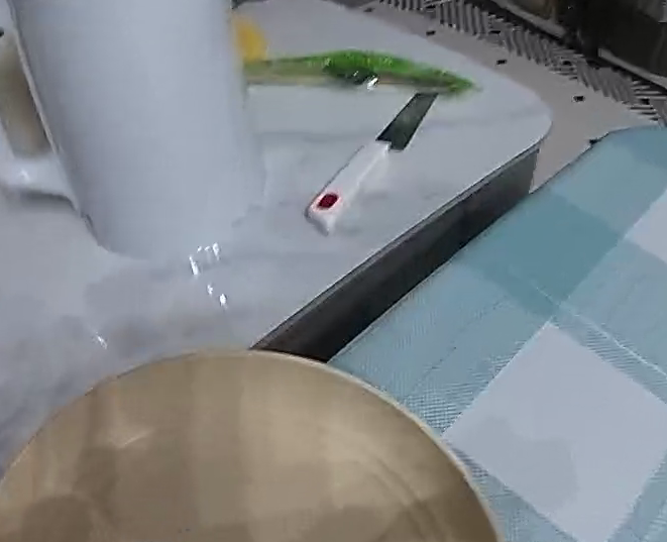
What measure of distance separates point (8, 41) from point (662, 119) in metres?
1.149

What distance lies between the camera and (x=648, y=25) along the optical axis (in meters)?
1.170

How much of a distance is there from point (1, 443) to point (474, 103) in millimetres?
454

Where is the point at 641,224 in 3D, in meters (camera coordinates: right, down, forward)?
(0.160, -0.029, 0.300)

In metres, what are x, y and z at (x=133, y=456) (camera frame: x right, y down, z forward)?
(-0.079, 0.068, 0.223)

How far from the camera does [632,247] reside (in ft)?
0.949

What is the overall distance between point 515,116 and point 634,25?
3.106 ft

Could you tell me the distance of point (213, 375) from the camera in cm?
22.9

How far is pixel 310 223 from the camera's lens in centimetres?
43.7

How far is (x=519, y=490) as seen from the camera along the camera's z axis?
21.2 cm

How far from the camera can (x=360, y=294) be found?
1.401ft

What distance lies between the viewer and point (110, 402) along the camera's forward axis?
225 mm

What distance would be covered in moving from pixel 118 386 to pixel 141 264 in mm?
213

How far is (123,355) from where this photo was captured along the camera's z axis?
1.233 feet

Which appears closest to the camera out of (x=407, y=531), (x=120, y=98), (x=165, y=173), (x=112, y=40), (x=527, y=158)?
(x=407, y=531)

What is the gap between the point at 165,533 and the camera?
0.209m

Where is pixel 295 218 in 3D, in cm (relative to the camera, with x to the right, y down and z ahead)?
(-2.8, -3.8, 44.1)

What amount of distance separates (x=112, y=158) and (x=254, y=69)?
220 mm

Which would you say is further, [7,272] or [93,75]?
[7,272]

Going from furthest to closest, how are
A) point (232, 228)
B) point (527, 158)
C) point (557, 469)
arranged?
point (527, 158) > point (232, 228) > point (557, 469)

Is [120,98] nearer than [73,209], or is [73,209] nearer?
[120,98]

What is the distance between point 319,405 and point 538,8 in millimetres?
1496

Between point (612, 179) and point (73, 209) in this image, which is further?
point (73, 209)
